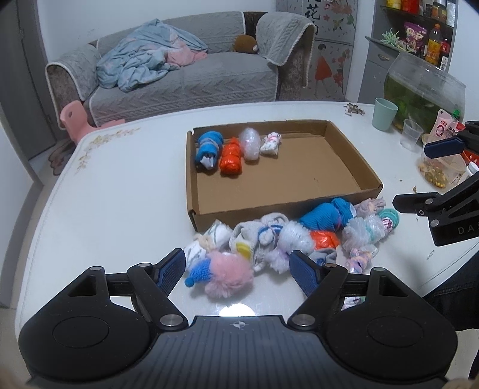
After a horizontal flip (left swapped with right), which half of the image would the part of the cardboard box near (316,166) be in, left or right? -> Left.
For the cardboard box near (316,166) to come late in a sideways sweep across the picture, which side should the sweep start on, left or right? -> Left.
